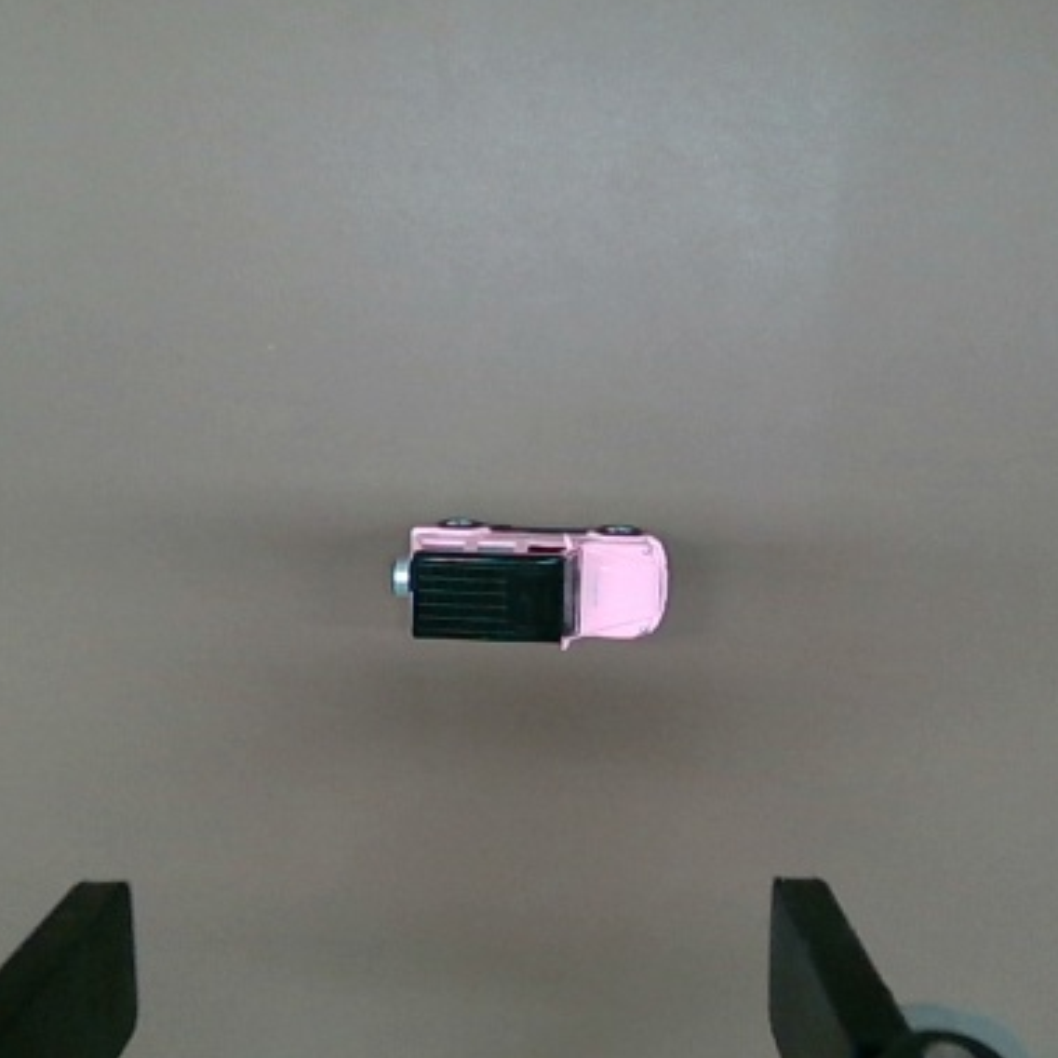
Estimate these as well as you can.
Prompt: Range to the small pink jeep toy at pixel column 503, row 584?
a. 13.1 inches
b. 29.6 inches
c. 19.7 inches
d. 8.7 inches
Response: c.

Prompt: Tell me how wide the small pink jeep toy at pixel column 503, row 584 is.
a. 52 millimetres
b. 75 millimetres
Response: a.

